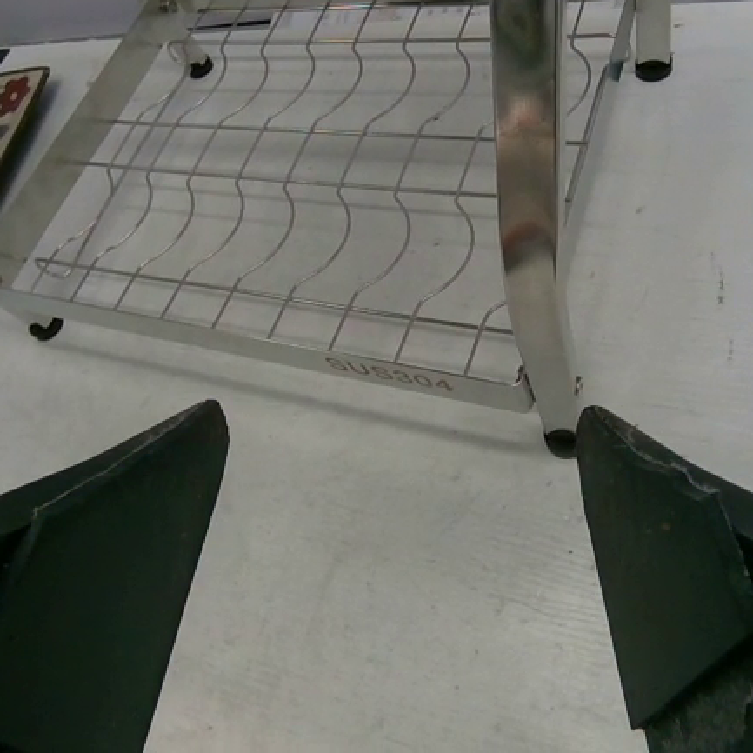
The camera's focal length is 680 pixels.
Question: If I wanted my jaws lined up with the steel dish rack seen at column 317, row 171, how far would I slide sideways? Use inches.
Answer: Left by 3 inches

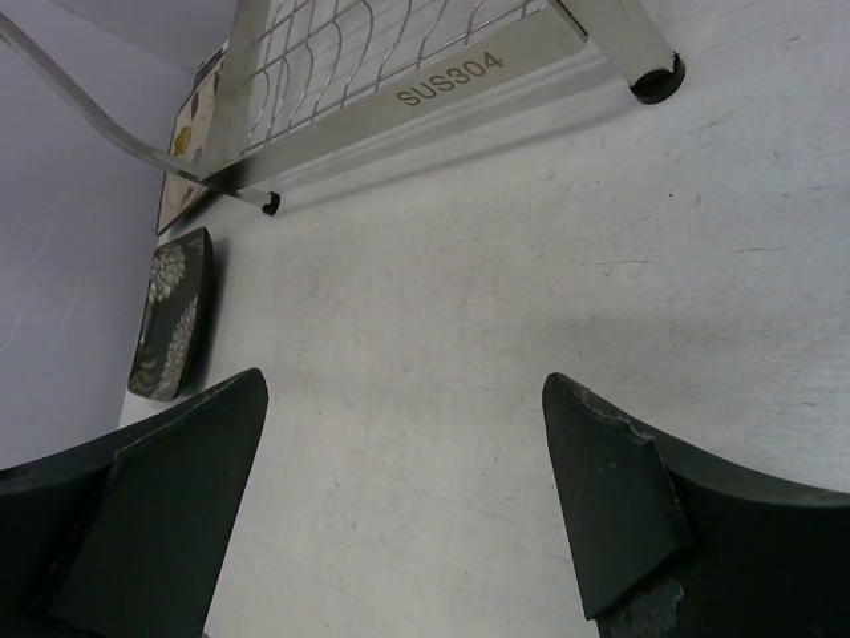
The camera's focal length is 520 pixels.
Question: If I wanted my jaws lined up with the steel dish rack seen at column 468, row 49, how far would I slide sideways? Use inches.
Answer: Right by 1 inch

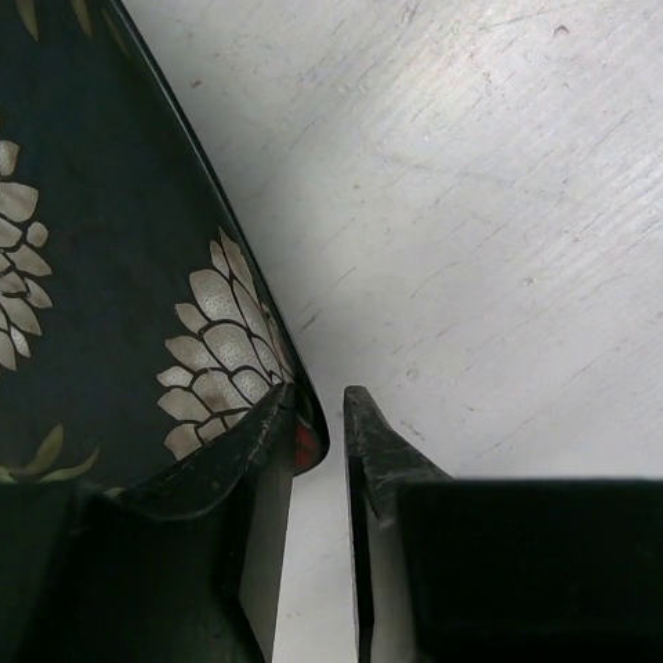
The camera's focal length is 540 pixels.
Question: If I wanted my jaws lined up with the dark floral plate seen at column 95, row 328, how far would I slide sideways? Use inches.
Answer: Left by 3 inches

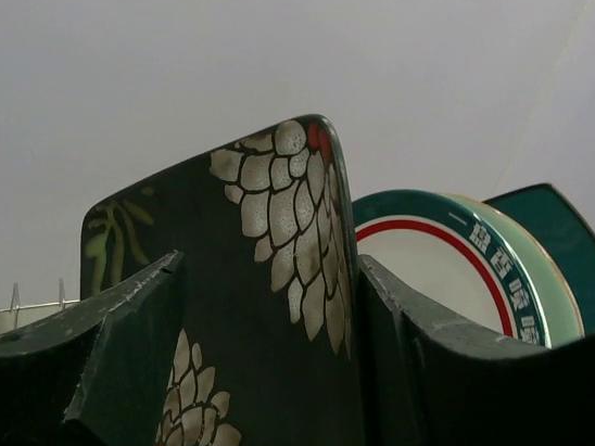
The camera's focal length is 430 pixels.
Question: If I wanted my jaws lined up with the green-rimmed plate seen at column 429, row 239, how far would I slide sideways? Use inches.
Answer: Right by 4 inches

